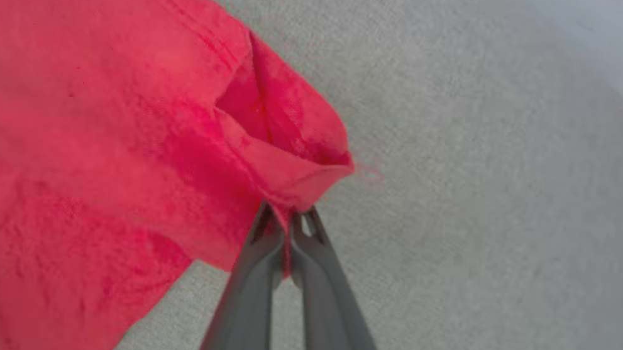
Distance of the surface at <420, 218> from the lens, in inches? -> 8.7
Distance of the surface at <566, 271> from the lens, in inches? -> 10.3
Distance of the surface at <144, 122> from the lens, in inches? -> 6.5
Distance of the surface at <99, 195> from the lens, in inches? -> 6.3
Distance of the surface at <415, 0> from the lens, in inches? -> 8.6
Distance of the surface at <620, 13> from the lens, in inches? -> 13.1
